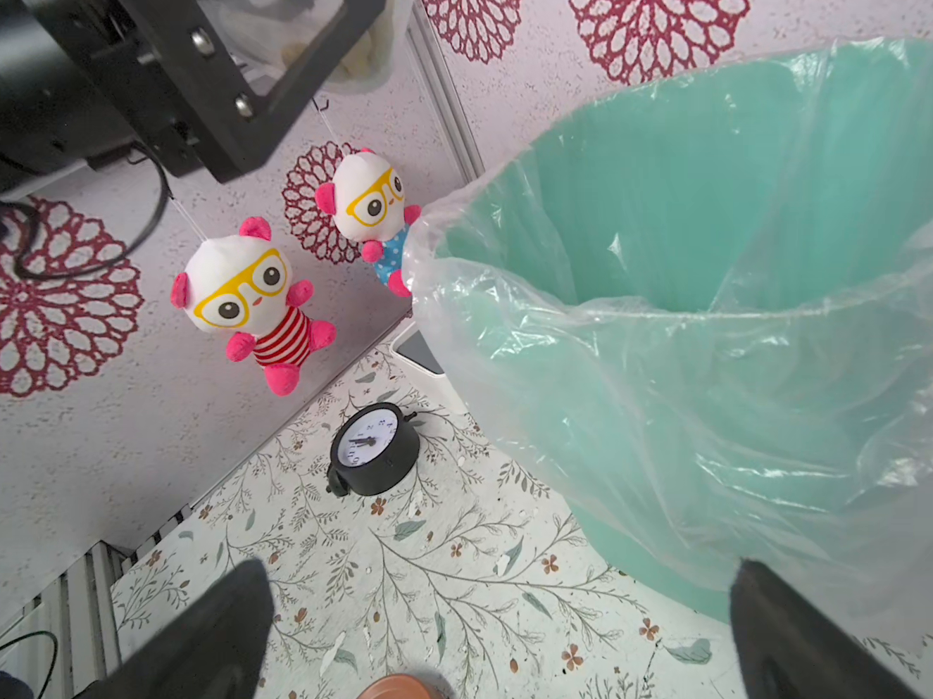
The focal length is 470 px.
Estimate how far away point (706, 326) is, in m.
0.138
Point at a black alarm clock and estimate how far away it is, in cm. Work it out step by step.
Position in the image: (374, 449)
Edge pixels: (370, 494), (378, 403)
Size in pixels = sqrt((378 - 370)^2 + (494 - 403)^2) = 91 px
Real size: about 9.4 cm
Depth = focal length * real size / size in pixels = 470 * 9.4 / 91 = 48.5 cm
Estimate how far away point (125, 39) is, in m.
0.146
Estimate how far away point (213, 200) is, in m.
0.615
